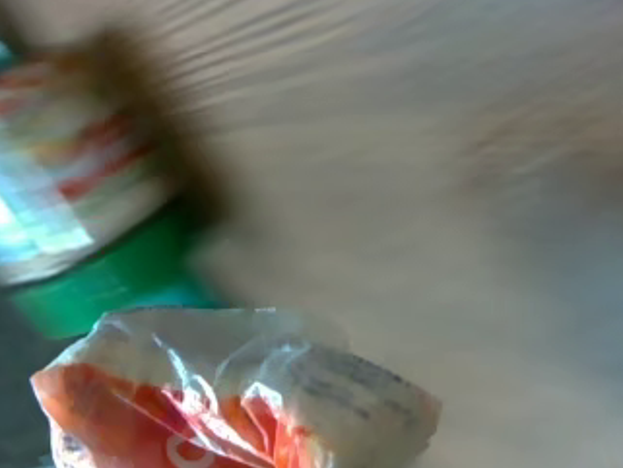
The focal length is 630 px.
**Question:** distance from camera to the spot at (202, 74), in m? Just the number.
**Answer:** 0.185

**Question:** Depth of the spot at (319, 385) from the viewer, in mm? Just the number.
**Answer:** 92

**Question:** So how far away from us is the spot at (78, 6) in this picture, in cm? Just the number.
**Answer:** 23.1

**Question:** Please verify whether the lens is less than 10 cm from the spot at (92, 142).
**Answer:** no

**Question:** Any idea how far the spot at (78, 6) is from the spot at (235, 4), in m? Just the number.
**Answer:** 0.108

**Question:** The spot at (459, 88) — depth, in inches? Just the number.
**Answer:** 4.3

